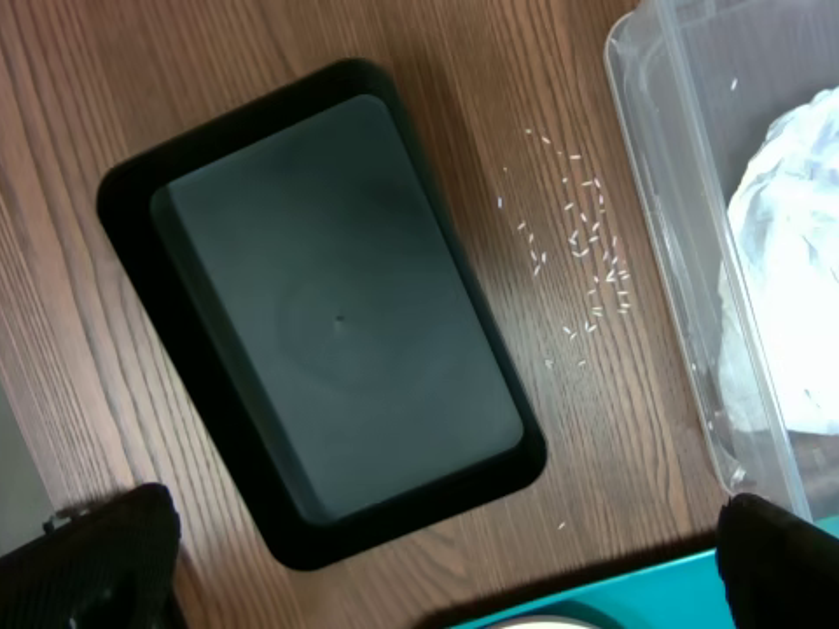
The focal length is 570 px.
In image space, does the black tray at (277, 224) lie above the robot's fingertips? Yes
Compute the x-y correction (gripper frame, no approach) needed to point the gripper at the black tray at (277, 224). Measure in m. Left by 0.111 m, down by 0.035 m
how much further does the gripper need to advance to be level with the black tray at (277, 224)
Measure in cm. 28.0 cm
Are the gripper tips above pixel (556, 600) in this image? Yes
